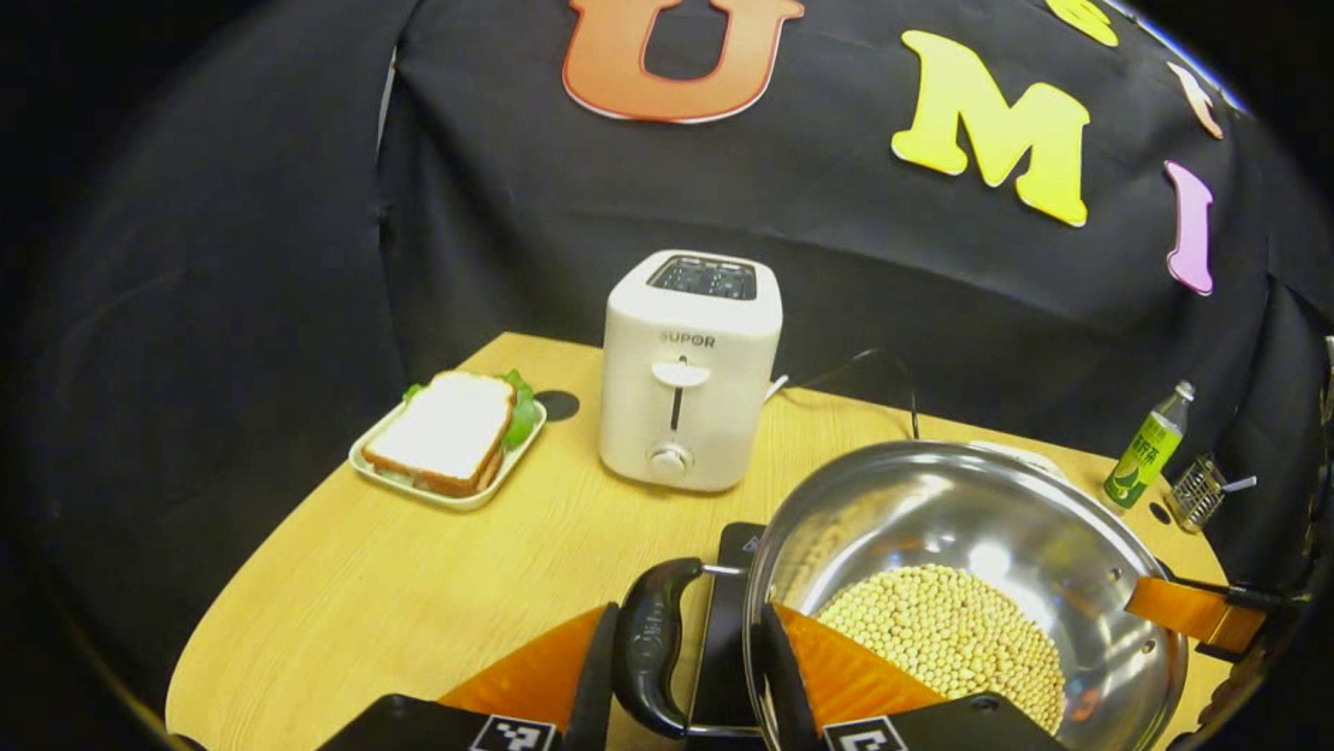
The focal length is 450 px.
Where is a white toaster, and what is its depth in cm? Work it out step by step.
Pixel: (697, 299)
Opposite edges: (604, 358), (769, 381)
Size in the image = sqrt((769 - 604)^2 + (381 - 358)^2) = 167 px
Physical size: about 10.9 cm
Distance = focal length * physical size / size in the image = 450 * 10.9 / 167 = 29.4 cm
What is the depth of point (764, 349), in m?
0.279
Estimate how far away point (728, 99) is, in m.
0.419
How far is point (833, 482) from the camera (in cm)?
21.9
